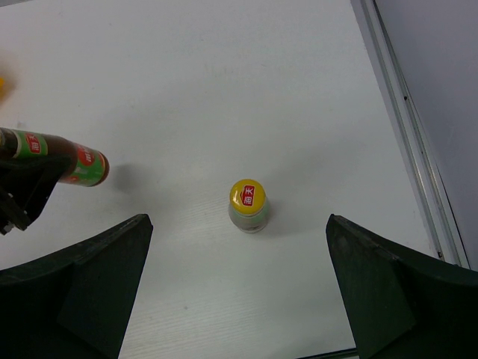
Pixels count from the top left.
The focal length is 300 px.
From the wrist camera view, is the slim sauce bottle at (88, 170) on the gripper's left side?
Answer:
yes
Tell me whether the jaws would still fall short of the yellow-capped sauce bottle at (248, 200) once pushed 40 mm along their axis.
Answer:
yes
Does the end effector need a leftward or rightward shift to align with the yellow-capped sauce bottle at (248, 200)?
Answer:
right
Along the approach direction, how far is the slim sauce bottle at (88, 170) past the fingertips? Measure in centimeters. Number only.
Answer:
16.0
